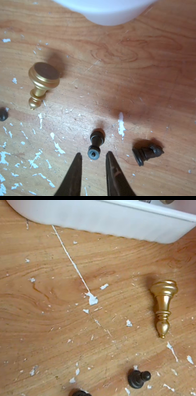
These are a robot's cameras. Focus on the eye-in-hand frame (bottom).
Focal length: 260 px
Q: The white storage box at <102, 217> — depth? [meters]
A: 0.256 meters, roughly.
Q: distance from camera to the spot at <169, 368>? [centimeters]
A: 26.2 centimeters.
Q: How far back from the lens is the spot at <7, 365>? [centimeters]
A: Somewhere near 20.3 centimeters.
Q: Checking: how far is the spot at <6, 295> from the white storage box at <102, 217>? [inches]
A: Estimated: 4.4 inches.
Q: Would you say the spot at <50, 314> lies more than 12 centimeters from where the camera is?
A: yes
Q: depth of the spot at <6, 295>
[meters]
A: Estimated at 0.224 meters.
